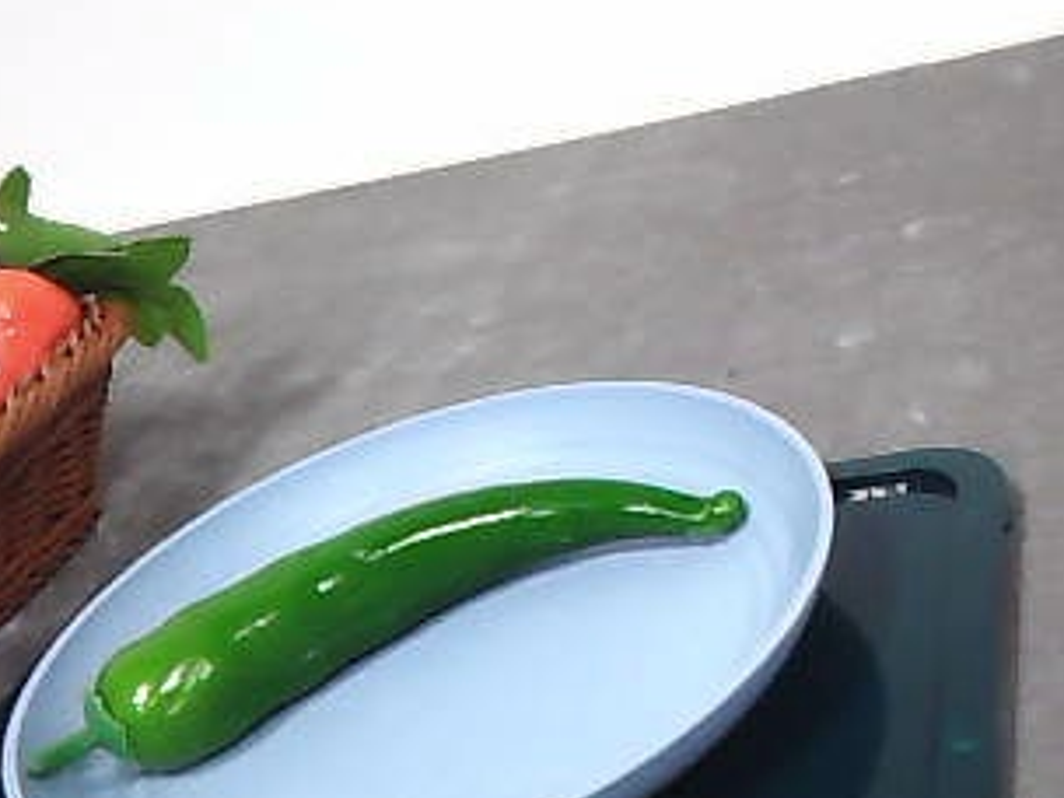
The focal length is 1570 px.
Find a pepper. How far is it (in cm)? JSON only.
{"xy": [197, 680], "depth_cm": 36.2}
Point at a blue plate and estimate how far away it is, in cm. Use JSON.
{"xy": [509, 729], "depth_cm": 35.6}
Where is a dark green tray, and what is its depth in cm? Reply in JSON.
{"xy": [866, 764], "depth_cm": 32.1}
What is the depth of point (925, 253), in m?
0.533
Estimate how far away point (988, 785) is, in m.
0.302
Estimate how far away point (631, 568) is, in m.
0.396
